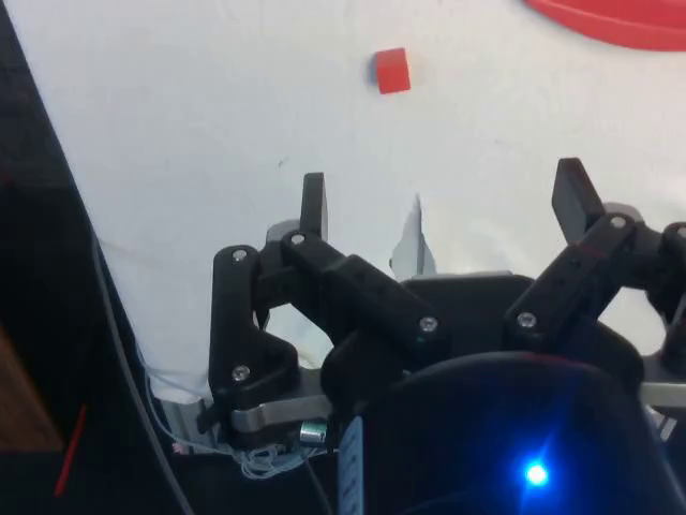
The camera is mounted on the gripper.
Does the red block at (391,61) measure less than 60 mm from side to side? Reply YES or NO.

YES

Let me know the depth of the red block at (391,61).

607 mm

